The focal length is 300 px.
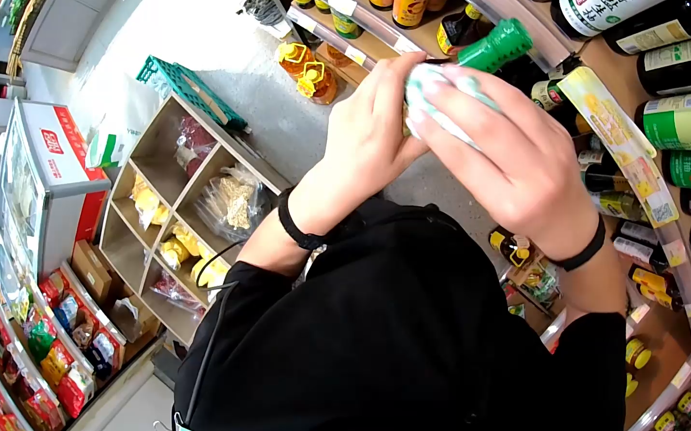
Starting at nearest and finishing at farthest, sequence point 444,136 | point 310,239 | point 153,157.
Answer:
1. point 444,136
2. point 310,239
3. point 153,157

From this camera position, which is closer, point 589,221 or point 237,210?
point 589,221

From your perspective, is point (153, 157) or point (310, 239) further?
point (153, 157)

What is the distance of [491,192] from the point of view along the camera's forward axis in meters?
0.164

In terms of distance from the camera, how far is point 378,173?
27.4 cm

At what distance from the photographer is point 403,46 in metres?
0.554

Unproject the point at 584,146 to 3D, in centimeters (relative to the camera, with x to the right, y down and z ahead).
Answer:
(56.8, -16.2, 52.8)

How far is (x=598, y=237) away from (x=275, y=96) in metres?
1.637

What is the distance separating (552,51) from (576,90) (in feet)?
0.190

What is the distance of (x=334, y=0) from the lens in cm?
54.5

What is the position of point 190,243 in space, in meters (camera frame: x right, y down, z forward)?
(-0.556, 0.105, 0.955)

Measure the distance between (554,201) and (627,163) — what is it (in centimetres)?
27.3

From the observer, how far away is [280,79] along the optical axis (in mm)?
1526

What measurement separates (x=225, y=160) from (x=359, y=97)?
2.776 feet

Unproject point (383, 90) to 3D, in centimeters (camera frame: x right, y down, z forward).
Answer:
(3.1, -10.7, 23.8)

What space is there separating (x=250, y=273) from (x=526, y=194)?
31.9 cm

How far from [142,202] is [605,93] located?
1.314 meters

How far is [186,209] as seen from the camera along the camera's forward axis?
905mm

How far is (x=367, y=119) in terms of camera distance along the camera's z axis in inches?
9.71

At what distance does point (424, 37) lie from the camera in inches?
22.81

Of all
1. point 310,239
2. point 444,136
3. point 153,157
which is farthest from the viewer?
point 153,157

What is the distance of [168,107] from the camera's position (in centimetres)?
91.0
